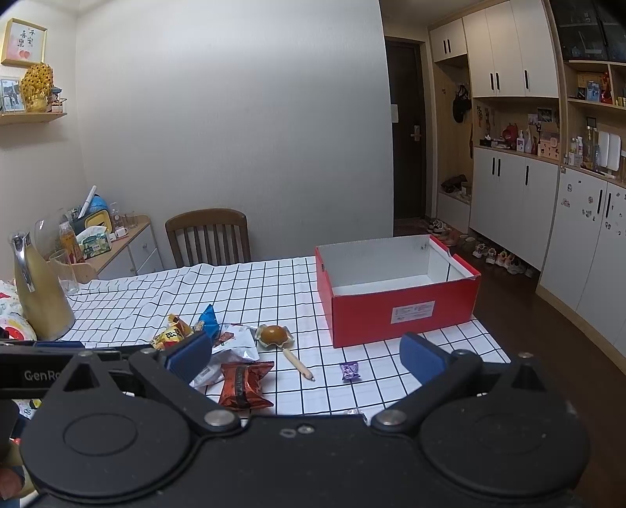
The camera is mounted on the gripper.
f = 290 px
1. Which of the spot at (396,143) or the spot at (318,176) is the shorter distance from the camera?
When the spot at (396,143) and the spot at (318,176) are compared by distance to the camera, the closer is the spot at (318,176).
2. please estimate depth for the spot at (369,58)
From the look of it, the spot at (369,58) is 115.4 cm from the camera.
3. what depth is the spot at (548,356) at
Looking through the camera, the spot at (548,356) is about 119.0 cm away.
4. Are the camera and the spot at (315,59) less than 200 cm apart? Write 1 for yes and 0 for no.
1
